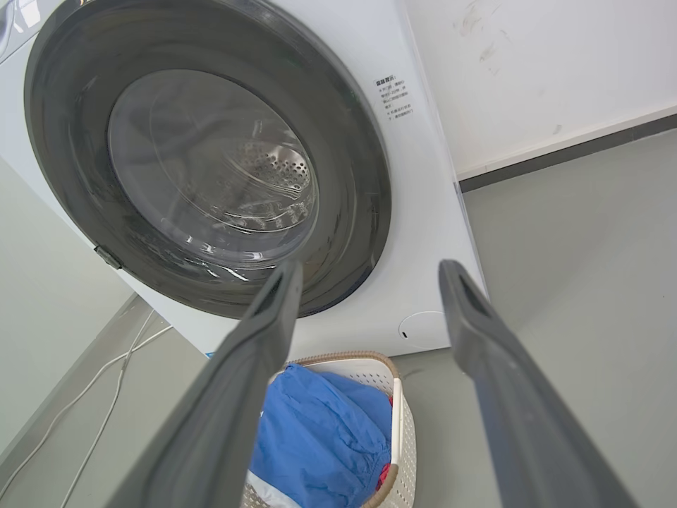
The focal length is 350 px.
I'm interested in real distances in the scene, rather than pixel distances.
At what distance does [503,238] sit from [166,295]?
0.768m

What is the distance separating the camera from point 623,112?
86.6cm

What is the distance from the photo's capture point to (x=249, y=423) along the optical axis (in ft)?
0.246

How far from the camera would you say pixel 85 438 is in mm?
1015

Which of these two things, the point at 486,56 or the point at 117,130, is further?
the point at 486,56

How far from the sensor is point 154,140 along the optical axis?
510 millimetres

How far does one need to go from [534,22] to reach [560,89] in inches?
7.20

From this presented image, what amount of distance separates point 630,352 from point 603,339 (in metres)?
0.043

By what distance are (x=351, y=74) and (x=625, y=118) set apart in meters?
0.930

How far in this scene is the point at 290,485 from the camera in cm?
53.4

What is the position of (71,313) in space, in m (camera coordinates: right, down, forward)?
(-0.922, 0.206, 1.245)

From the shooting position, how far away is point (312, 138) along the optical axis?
16.10 inches

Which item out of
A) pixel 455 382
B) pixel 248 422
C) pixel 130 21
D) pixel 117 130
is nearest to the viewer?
pixel 248 422

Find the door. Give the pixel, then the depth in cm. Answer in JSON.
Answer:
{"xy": [71, 177], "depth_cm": 50.9}

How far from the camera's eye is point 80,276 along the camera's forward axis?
1.297 m

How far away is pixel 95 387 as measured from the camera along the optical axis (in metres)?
1.204

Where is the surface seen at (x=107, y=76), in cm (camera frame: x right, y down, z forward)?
(-27.3, -21.0, 41.9)
